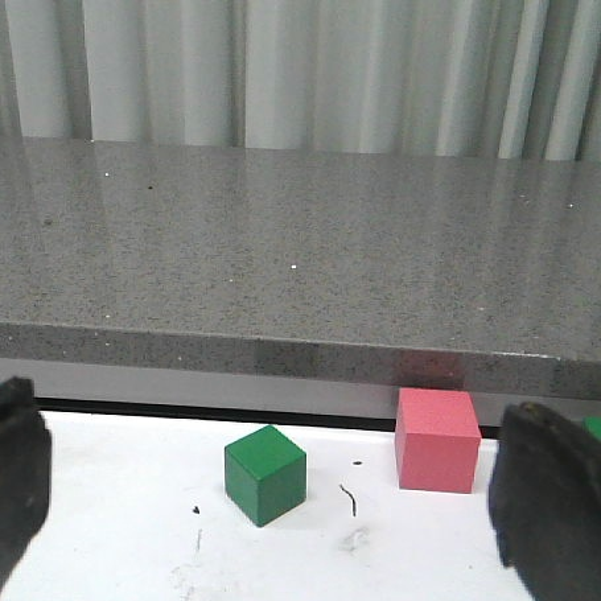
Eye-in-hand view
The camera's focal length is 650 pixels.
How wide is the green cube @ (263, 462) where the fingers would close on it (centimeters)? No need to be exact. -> 7 centimeters
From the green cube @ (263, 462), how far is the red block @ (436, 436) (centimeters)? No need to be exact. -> 14 centimeters
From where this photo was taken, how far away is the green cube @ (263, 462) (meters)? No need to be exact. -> 0.50 meters
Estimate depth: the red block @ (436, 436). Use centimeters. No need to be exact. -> 52 centimeters
